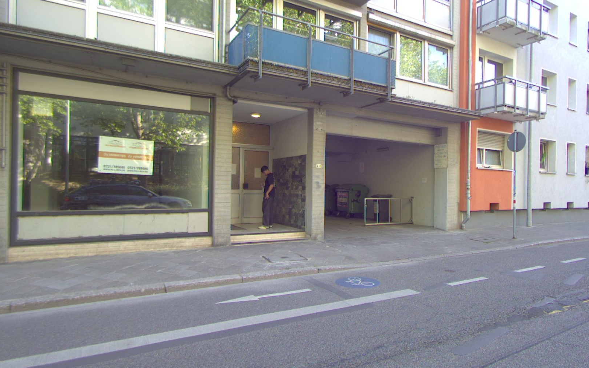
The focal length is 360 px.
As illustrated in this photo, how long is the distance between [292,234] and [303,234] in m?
0.30

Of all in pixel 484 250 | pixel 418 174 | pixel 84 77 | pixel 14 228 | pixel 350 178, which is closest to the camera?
pixel 14 228

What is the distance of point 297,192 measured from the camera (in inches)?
390

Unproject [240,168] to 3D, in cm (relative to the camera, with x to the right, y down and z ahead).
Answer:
(-165, -47, 1114)

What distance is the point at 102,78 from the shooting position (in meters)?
7.34

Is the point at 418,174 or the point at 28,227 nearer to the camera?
the point at 28,227

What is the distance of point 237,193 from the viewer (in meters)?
11.1

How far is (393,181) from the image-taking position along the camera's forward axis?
14.3m

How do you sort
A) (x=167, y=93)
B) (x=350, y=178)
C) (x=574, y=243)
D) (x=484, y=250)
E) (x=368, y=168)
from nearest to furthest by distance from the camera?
(x=167, y=93) < (x=484, y=250) < (x=574, y=243) < (x=368, y=168) < (x=350, y=178)

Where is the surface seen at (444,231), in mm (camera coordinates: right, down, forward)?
(4725, 1445, 11046)

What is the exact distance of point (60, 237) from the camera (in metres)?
7.02

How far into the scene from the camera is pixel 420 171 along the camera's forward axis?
13.0 metres

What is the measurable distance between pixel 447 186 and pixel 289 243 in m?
6.40

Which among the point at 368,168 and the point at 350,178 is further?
the point at 350,178

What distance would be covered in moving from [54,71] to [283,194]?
6001 mm

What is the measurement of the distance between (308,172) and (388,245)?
2722 mm

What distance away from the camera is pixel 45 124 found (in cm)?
1117

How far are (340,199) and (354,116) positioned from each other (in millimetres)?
5489

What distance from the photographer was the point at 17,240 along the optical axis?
6.72 meters

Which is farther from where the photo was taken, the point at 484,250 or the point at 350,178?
the point at 350,178

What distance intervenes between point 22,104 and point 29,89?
153cm

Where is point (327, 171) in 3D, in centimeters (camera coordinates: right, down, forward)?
(172, -63, 1864)

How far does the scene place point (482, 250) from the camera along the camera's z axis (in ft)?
28.6
